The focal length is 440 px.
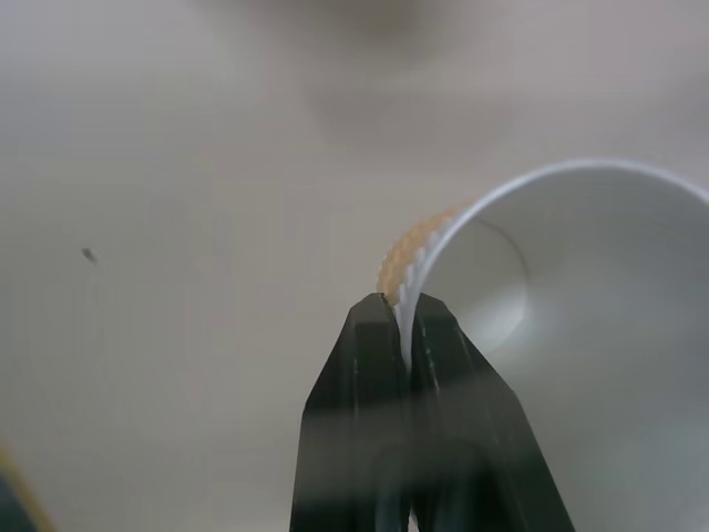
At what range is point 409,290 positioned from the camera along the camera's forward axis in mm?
79

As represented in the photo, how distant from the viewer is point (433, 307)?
0.252ft

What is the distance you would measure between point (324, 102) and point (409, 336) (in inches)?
5.20

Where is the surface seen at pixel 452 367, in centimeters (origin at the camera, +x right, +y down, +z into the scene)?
(1.6, 1.5, 6.6)

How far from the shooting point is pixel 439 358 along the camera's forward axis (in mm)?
67

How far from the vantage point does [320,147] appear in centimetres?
18.0

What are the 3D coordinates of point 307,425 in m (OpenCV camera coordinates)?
(-0.006, 0.023, 0.064)

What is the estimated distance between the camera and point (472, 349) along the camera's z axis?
0.07 meters

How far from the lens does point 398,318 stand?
78 mm

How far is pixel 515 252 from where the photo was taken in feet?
0.50

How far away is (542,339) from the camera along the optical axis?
14.0cm

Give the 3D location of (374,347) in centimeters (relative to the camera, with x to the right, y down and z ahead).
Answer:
(0.4, 1.3, 6.9)

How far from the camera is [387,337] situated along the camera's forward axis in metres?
0.07
